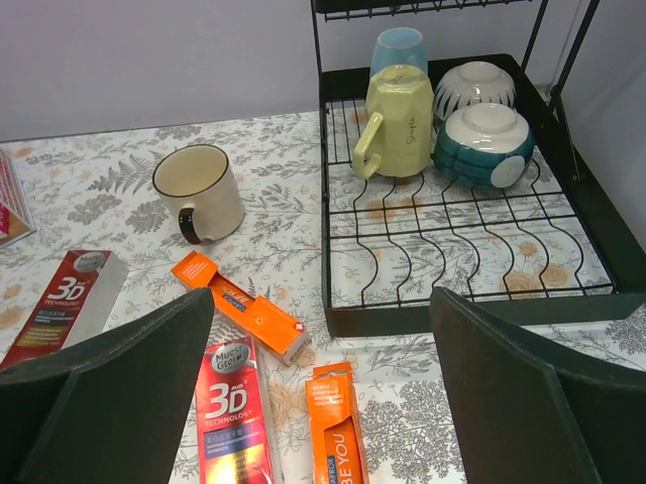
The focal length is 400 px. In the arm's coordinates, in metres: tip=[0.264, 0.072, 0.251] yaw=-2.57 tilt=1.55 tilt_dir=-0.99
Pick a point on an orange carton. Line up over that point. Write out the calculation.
Orange carton: pixel (337, 443)
Going straight down, the gripper lands at: (352, 442)
Gap right in the picture ≈ -0.012 m
Gap up in the picture ≈ -0.002 m
Picture right, in the arm's axes = (cos(yaw), sin(yaw)) = (cos(-2.57), sin(-2.57)) = (-0.841, -0.541)
Picture up, in the arm's axes = (-sin(yaw), cos(yaw)) = (0.541, -0.841)
Move = gap right × picture right + gap up × picture up = -0.012 × (-0.841, -0.541) + (-0.002) × (0.541, -0.841) = (0.009, 0.008) m
Goal = tip + move = (0.264, 0.072) + (0.009, 0.008) = (0.273, 0.080) m
Length of the move = √(0.009² + 0.008²) = 0.012 m
Lined up to begin with (within 0.02 m)? 0.012 < 0.02, so yes
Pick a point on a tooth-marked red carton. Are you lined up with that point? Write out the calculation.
Tooth-marked red carton: pixel (236, 448)
Going straight down, the gripper lands at: (352, 442)
Gap right in the picture ≈ -0.089 m
Gap up in the picture ≈ -0.009 m
Picture right, in the arm's axes = (cos(yaw), sin(yaw)) = (cos(-2.57), sin(-2.57)) = (-0.841, -0.541)
Picture up, in the arm's axes = (-sin(yaw), cos(yaw)) = (0.541, -0.841)
Move = gap right × picture right + gap up × picture up = -0.089 × (-0.841, -0.541) + (-0.009) × (0.541, -0.841) = (0.070, 0.056) m
Goal = tip + move = (0.264, 0.072) + (0.070, 0.056) = (0.334, 0.128) m
Length of the move = √(0.070² + 0.056²) = 0.090 m
Lined up (within 0.02 m)? 0.090 ≥ 0.02, so no
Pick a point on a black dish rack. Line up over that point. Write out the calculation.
Black dish rack: pixel (607, 297)
Going straight down, the gripper lands at: (352, 442)
Gap right in the picture ≈ 0.218 m
Gap up in the picture ≈ 0.095 m
Picture right, in the arm's axes = (cos(yaw), sin(yaw)) = (cos(-2.57), sin(-2.57)) = (-0.841, -0.541)
Picture up, in the arm's axes = (-sin(yaw), cos(yaw)) = (0.541, -0.841)
Move = gap right × picture right + gap up × picture up = 0.218 × (-0.841, -0.541) + 0.095 × (0.541, -0.841) = (-0.132, -0.198) m
Goal = tip + move = (0.264, 0.072) + (-0.132, -0.198) = (0.132, -0.126) m
Length of the move = √((-0.132)² + (-0.198)²) = 0.238 m
Lined up to begin with (within 0.02 m)? 0.238 ≥ 0.02, so no
